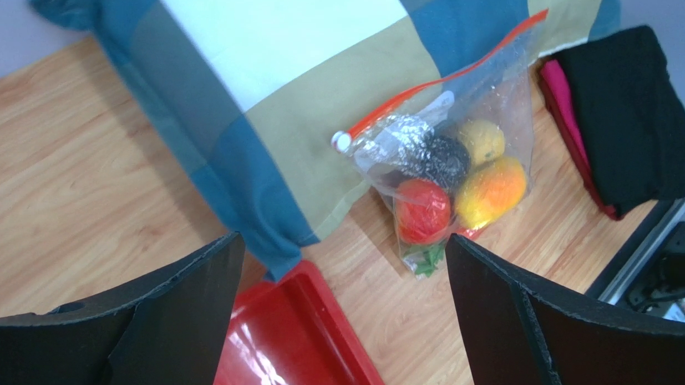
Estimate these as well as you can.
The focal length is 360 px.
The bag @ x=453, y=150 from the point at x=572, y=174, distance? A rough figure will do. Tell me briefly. The bag @ x=453, y=150 and the point at x=572, y=174 are 12 inches apart.
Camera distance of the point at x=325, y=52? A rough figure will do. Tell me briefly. From the viewpoint of this photo, the point at x=325, y=52 is 14 inches away.
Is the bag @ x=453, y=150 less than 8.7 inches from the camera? No
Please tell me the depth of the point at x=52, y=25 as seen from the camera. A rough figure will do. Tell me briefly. The depth of the point at x=52, y=25 is 16 inches.
